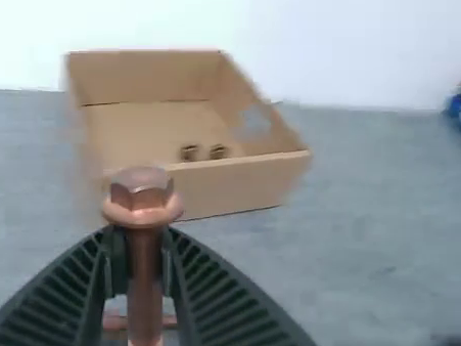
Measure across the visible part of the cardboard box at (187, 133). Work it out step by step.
Physical span ≈ 20.4 cm
Opposite edges: (77, 136), (294, 132)
Span in pixels = √((294 − 77)² + (136 − 132)²) = 217 px
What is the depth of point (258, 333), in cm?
8.6
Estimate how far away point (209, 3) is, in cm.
49.7
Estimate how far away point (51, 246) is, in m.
0.364
